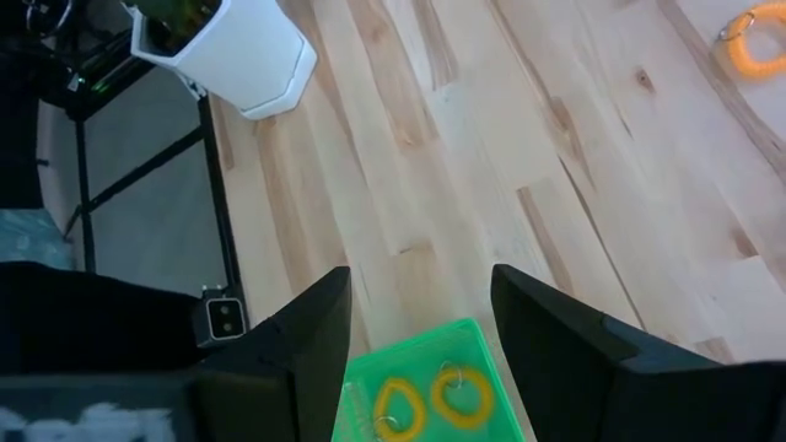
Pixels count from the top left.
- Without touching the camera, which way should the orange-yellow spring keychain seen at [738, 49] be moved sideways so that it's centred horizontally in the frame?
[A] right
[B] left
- [B]
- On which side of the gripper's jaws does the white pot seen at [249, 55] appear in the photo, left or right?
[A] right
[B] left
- [B]
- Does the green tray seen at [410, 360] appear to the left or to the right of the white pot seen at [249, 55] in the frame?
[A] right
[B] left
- [A]
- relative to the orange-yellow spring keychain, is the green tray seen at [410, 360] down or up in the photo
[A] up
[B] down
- [B]
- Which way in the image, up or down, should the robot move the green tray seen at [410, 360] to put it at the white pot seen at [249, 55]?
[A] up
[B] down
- [A]
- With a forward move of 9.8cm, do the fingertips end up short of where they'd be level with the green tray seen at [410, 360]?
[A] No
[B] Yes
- [B]
